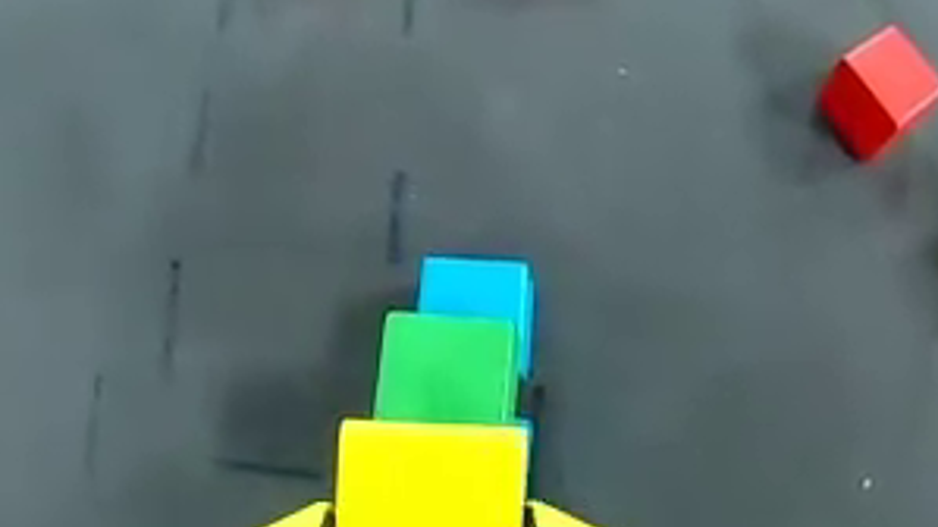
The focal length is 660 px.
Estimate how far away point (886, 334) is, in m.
0.179
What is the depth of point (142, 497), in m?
0.215
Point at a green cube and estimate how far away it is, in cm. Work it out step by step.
Location: (447, 365)
Edges: (381, 364), (516, 377)
Span in the image = √((516 − 381)² + (377 − 364)²) = 136 px
Real span ≈ 3.0 cm
Depth = focal length × real span / span in the image = 660 × 3.0 / 136 = 14.6 cm
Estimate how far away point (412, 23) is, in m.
0.243
